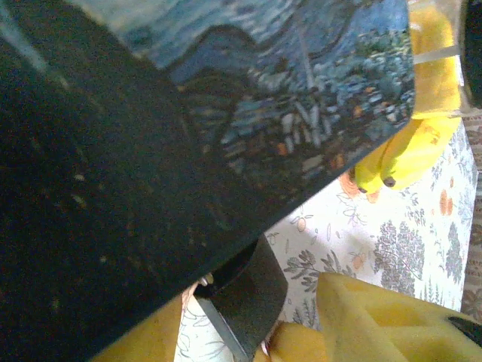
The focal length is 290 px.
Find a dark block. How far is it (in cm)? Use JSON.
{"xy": [249, 302], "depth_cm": 9.4}
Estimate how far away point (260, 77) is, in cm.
6.1
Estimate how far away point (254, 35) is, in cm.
6.0
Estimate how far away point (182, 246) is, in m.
0.05
